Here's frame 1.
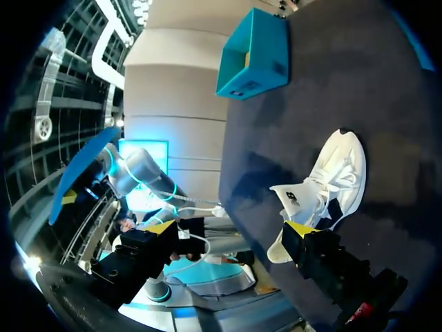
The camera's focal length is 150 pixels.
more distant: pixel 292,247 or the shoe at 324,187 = the shoe at 324,187
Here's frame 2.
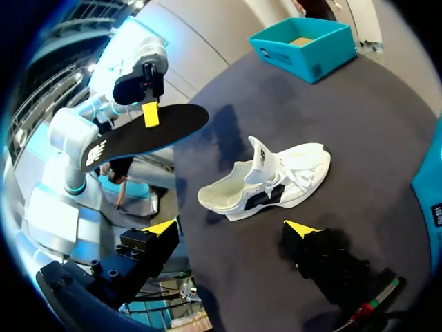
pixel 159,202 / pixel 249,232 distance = 2.17 metres
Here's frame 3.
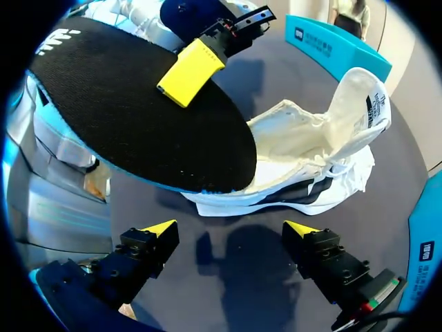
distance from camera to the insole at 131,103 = 0.05 metres
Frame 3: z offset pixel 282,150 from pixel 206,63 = 0.10 metres
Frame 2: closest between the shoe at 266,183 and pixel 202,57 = the shoe at 266,183
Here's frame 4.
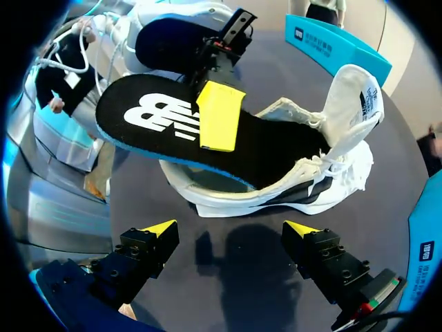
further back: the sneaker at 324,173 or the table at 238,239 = the table
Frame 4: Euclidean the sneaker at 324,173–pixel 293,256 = 0.08 metres
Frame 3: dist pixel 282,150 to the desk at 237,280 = 0.18 metres
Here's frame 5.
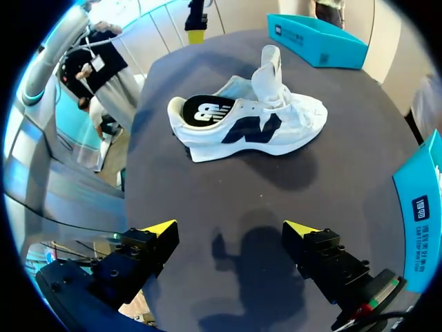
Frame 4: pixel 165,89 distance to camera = 0.08 metres
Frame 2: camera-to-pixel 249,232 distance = 0.33 metres
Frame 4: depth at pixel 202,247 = 0.18 metres
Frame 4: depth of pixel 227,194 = 0.12 metres
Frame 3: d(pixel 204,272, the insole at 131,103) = 0.21 metres
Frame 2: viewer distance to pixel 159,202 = 2.11 metres
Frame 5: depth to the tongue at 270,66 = 0.13 metres
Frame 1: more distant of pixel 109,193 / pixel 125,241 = pixel 109,193
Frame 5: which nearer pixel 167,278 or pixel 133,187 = pixel 167,278
